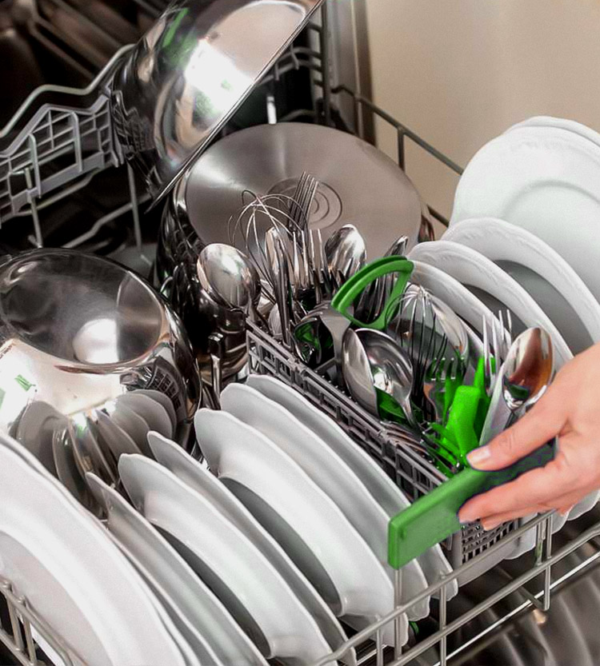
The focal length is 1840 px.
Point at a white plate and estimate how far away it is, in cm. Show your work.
Location: (298, 518)
Edges: (201, 409), (406, 640)
Apparent size = sqrt((406 - 201)**2 + (640 - 409)**2) = 309 px
True size ~ 20.7 cm
Distance from the camera = focal length * true size / apparent size = 1840 * 20.7 / 309 = 123.3 cm
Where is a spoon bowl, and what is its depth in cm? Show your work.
Location: (378, 370)
Edges: (349, 329), (414, 423)
Apparent size = sqrt((414 - 349)**2 + (423 - 329)**2) = 114 px
True size ~ 7.9 cm
Distance from the camera = focal length * true size / apparent size = 1840 * 7.9 / 114 = 127.5 cm
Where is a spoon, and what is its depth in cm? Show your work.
Location: (519, 380)
Edges: (486, 443), (546, 331)
Apparent size = sqrt((546 - 486)**2 + (443 - 331)**2) = 127 px
True size ~ 8.2 cm
Distance from the camera = focal length * true size / apparent size = 1840 * 8.2 / 127 = 118.8 cm
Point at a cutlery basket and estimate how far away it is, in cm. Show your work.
Location: (376, 446)
Edges: (249, 329), (501, 559)
Apparent size = sqrt((501 - 249)**2 + (559 - 329)**2) = 341 px
True size ~ 23.8 cm
Distance from the camera = focal length * true size / apparent size = 1840 * 23.8 / 341 = 128.4 cm
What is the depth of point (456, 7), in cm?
177.0
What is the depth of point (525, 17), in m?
1.712
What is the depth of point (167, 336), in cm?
143.0
